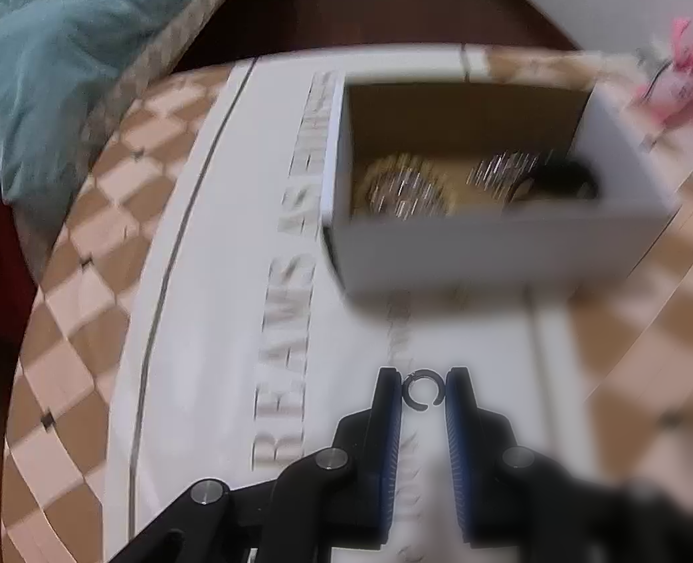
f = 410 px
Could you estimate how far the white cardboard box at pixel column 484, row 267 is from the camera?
20.5 cm

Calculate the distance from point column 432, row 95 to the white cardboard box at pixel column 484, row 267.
12.2 cm

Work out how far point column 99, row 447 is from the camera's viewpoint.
19.9 cm

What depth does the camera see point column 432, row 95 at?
24.2 cm

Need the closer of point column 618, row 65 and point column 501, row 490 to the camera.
Point column 501, row 490

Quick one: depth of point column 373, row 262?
20.0 cm

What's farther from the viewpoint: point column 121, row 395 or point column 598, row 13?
Point column 598, row 13

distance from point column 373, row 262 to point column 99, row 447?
19.9 cm

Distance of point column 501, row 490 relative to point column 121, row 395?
22.6 cm

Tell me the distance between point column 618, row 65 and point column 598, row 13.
37.4 cm

